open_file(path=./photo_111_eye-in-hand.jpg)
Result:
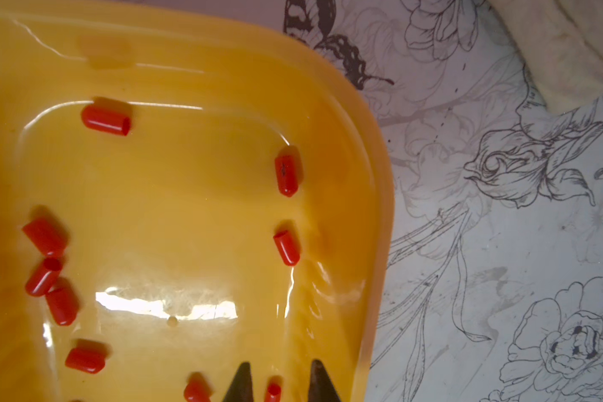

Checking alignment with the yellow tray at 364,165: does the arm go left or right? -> Right
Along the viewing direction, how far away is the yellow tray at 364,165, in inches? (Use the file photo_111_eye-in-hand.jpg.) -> 3.3 inches
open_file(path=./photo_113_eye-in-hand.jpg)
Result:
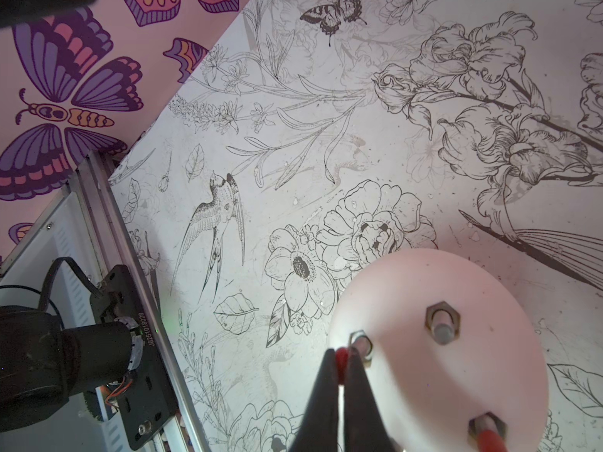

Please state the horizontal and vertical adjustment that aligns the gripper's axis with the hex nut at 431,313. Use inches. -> Right by 1.6 inches, up by 0.0 inches
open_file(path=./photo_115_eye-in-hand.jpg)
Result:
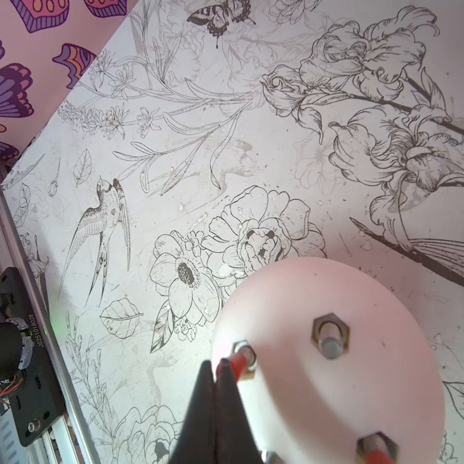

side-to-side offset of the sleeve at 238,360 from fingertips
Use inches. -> Right by 0.4 inches
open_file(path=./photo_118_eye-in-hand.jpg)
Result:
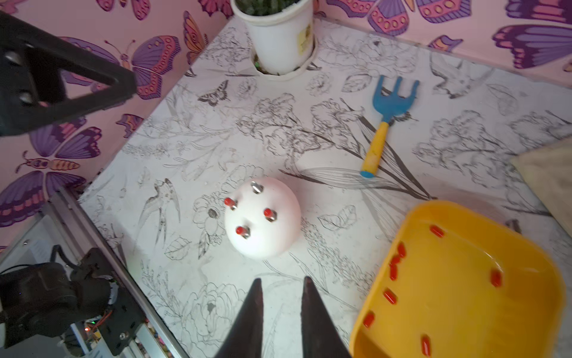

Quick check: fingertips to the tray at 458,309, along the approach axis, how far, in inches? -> 4.4 inches
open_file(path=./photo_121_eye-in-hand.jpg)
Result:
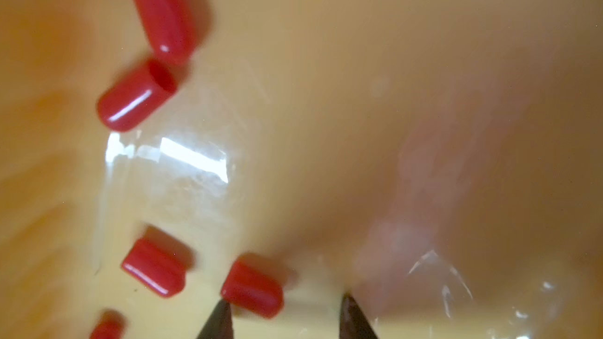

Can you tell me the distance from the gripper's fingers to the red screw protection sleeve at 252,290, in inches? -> 0.6 inches
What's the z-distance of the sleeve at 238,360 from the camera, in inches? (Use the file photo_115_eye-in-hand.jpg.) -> 4.5 inches
